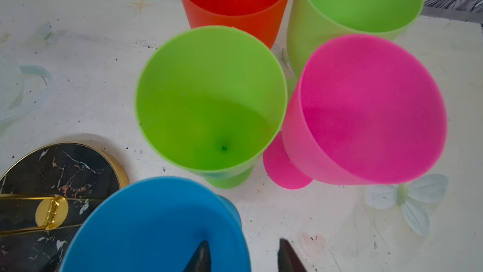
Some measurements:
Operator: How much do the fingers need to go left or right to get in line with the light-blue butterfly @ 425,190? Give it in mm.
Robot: right: 244 millimetres
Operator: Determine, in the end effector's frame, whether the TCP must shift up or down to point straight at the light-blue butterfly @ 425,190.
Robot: down
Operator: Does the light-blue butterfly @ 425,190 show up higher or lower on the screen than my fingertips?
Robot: higher
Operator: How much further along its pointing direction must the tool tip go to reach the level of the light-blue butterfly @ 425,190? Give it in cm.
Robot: about 14 centimetres
